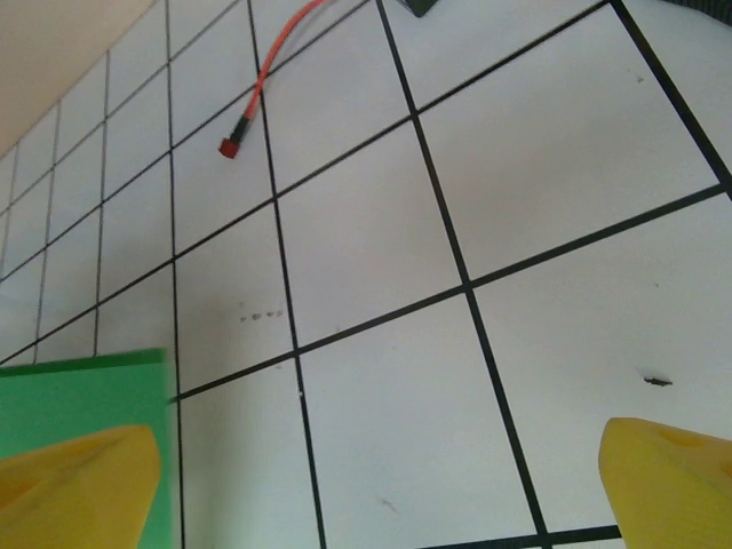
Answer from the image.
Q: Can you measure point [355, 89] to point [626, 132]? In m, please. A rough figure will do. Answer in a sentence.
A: Point [626, 132] lies at a distance from point [355, 89] of about 0.15 metres.
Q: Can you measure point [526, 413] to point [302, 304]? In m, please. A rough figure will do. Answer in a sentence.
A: Point [302, 304] lies at a distance from point [526, 413] of about 0.13 metres.
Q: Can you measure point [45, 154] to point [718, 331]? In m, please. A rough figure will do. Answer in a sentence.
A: Point [718, 331] lies at a distance from point [45, 154] of about 0.63 metres.
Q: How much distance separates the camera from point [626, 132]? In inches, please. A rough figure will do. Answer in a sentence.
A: The camera is separated from point [626, 132] by 7 inches.
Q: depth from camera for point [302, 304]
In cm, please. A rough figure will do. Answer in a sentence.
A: In camera coordinates, point [302, 304] has a depth of 25 centimetres.
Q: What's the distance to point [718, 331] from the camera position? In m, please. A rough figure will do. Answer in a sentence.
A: The distance between the lens and point [718, 331] is 0.15 metres.
